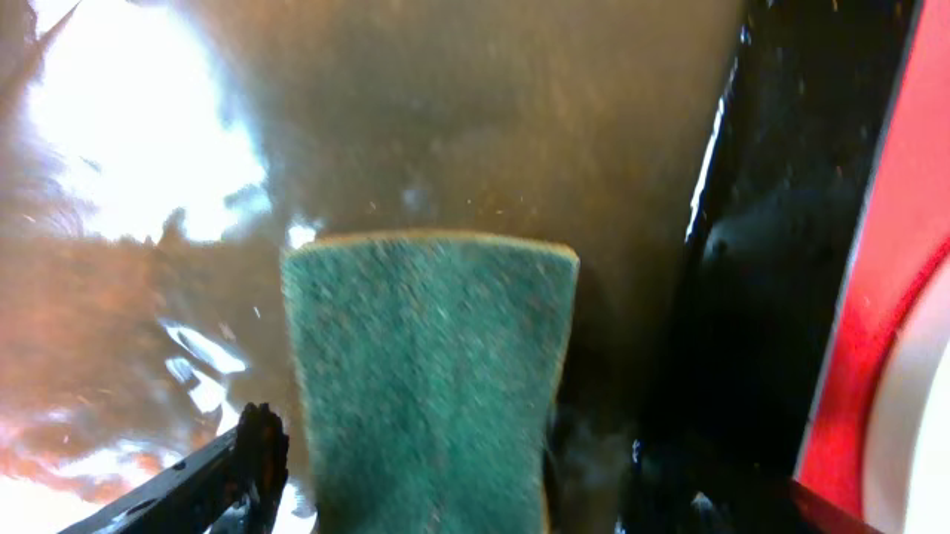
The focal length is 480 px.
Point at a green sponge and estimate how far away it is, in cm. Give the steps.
Position in the image: (423, 370)
Endpoints: (300, 381), (558, 381)
Size in the image = 558 - 300 = 258 px
Actual size ~ 5.7 cm
Distance from the camera = focal length * actual size / size in the image = 480 * 5.7 / 258 = 10.6 cm
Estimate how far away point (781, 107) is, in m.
0.10
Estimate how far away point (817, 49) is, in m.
0.09
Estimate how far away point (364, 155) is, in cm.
10.8
